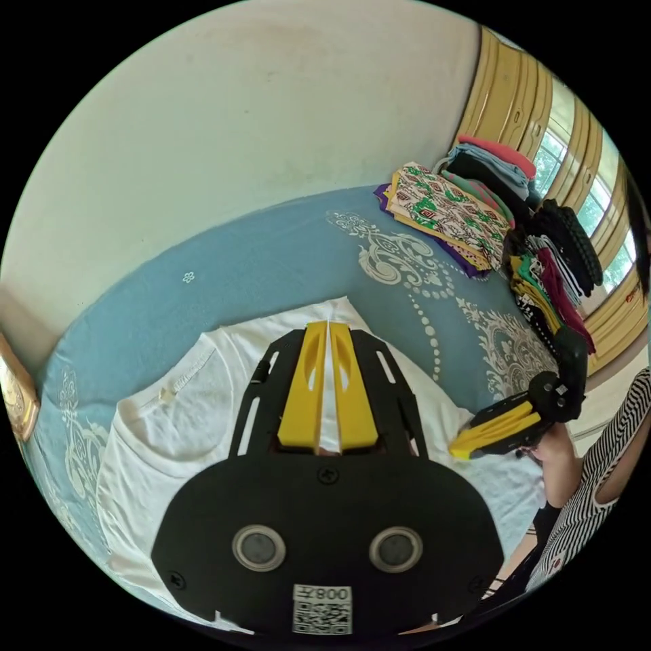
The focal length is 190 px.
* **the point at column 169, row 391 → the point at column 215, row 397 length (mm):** 89
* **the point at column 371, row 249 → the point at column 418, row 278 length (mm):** 151
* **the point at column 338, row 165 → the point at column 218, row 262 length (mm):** 620
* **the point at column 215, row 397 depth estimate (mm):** 258
